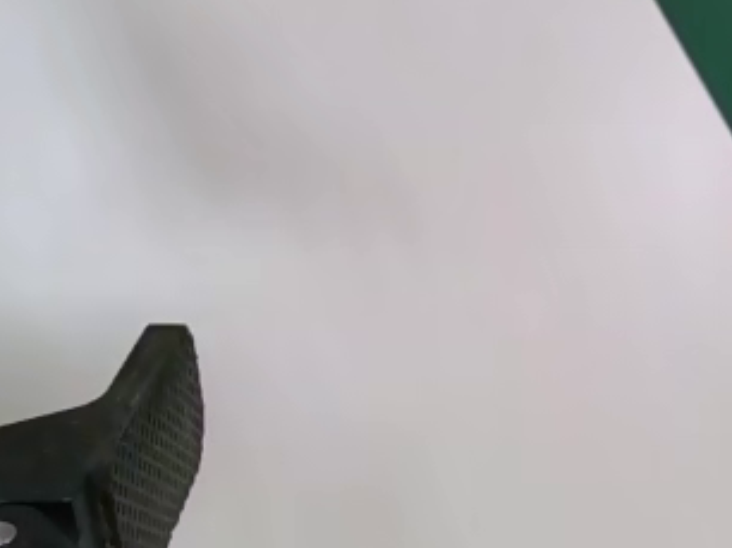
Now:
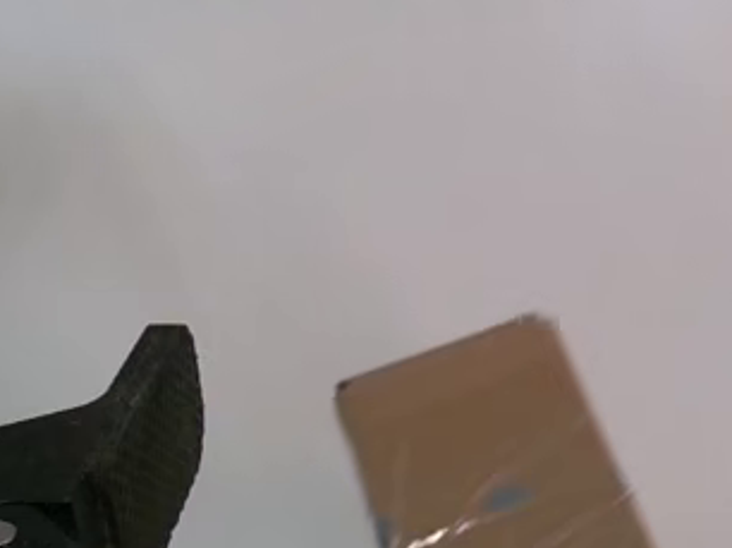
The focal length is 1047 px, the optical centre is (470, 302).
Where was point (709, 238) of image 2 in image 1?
out of view
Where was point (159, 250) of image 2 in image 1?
[260, 533]
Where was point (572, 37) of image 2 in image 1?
[663, 376]
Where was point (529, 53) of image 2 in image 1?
[622, 387]
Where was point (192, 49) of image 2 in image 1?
[314, 337]
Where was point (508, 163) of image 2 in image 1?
[592, 494]
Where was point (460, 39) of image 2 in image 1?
[560, 364]
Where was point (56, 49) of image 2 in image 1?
[190, 319]
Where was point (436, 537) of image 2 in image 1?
out of view
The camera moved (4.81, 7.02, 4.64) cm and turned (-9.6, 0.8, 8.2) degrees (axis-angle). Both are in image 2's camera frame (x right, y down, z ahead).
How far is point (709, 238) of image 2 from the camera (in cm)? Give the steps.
Same point in image 1: out of view, so can't triangulate
Depth ≈ 52.8 cm
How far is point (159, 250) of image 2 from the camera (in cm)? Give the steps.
Same point in image 1: (260, 533)
Lens distortion: small
With the camera's turn undone = (260, 533) rotated by (9.6, -0.8, -8.2) degrees = (272, 383)
Shift in y = 383 − 250 = 133 px
Pixels from centre = 383 − 302 = 81 px
Depth = (focal length × move down − pixels from centre × move ahead) / shift = (1047 × 7.02 − 81 × 4.64) / 133 = (7349.94 − 375.84) / 133 = 6974.1 / 133 = 52.4 cm
